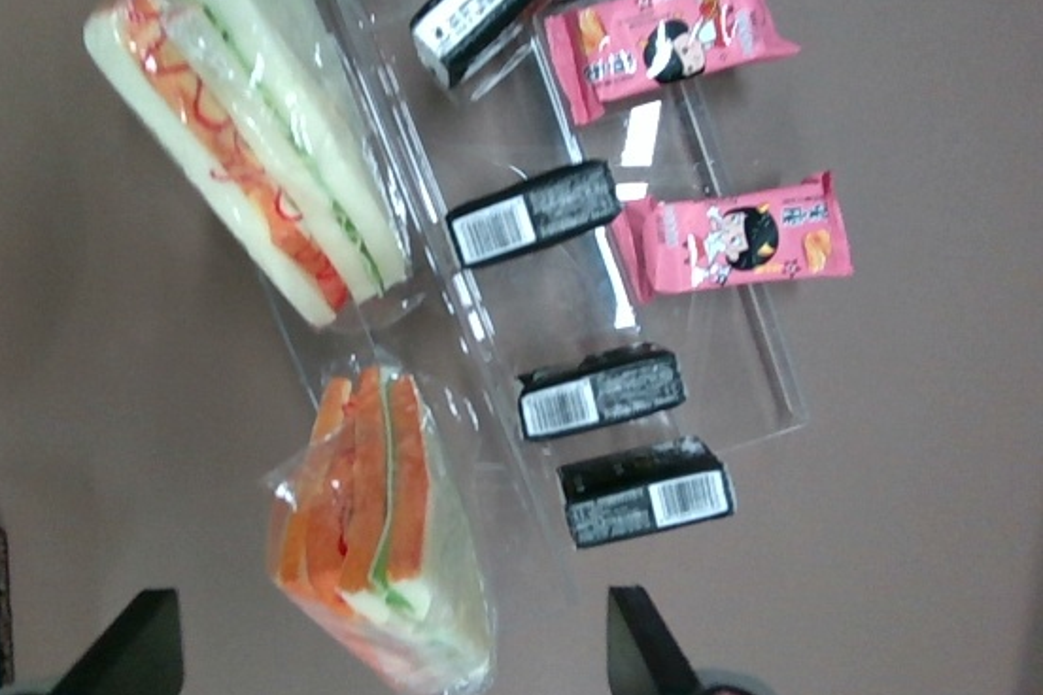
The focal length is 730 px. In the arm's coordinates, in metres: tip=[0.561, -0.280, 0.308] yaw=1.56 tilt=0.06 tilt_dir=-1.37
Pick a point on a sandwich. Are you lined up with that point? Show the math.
Sandwich: at (382, 531)
Where the gripper would land: (463, 358)
Gap right in the image ≈ -0.016 m
Gap up in the image ≈ -0.016 m
Image right, in the arm's axes = (cos(yaw), sin(yaw)) = (cos(1.56), sin(1.56)) = (0.011, 1.000)
Image up, in the arm's axes = (-sin(yaw), cos(yaw)) = (-1.000, 0.011)
Move = gap right × image right + gap up × image up = -0.016 × (0.011, 1.000) + (-0.016) × (-1.000, 0.011) = (0.016, -0.016) m
Target = tip + move = (0.561, -0.280) + (0.016, -0.016) = (0.577, -0.296) m
Distance to move = √(0.016² + (-0.016)²) = 0.023 m
Lined up (within 0.02 m)? 0.023 ≥ 0.02, so no
